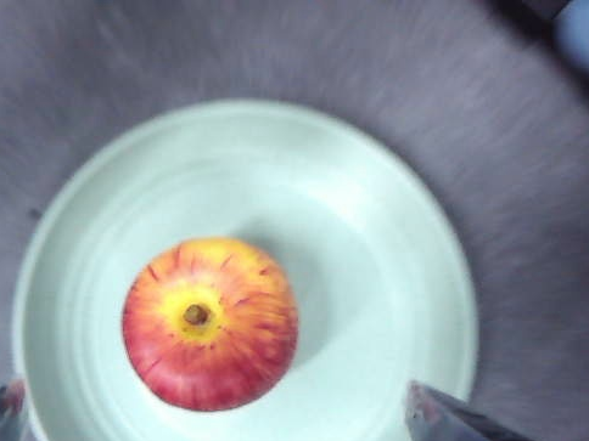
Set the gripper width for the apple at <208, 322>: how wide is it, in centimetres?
Roughly 6.4cm.
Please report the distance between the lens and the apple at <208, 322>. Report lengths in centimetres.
Estimated at 19.4cm.
